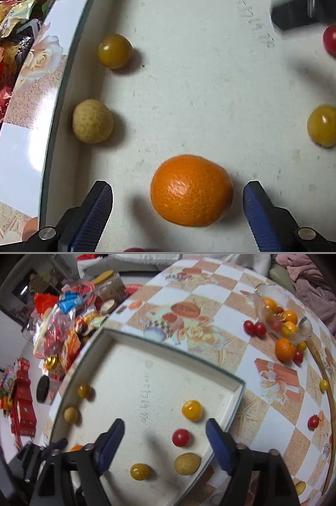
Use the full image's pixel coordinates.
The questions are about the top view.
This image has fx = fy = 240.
how wide the orange mandarin at pixel (192,190) is? In mm, please. A rough figure will do.
=> 35
Which one is farther, camera-wise: the orange mandarin at pixel (192,190) or the white tray at pixel (96,10)?
=> white tray
Length of the straight line joining the white tray at pixel (96,10) and the orange mandarin at pixel (192,190)? In mm, please. A rough figure will do.
=> 137
